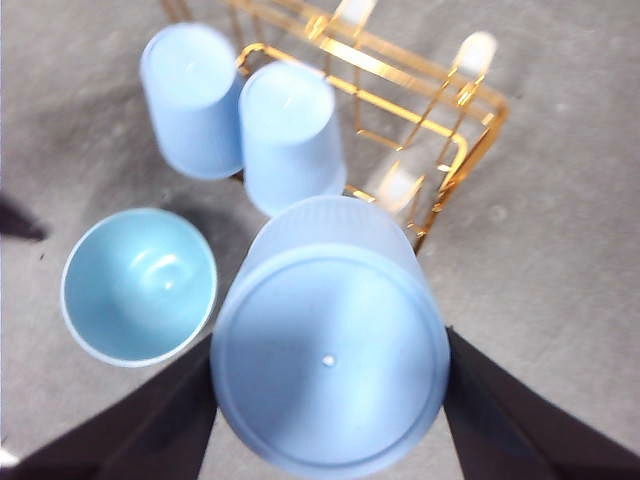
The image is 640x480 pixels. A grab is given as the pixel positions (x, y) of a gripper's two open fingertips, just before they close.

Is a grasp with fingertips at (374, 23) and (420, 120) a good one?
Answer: No

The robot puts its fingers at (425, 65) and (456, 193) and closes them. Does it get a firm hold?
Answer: No

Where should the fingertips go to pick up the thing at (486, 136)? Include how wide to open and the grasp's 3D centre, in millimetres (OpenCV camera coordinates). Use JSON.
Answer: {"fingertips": [[433, 151], [533, 103]], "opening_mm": 72, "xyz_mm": [101, -72, 292]}

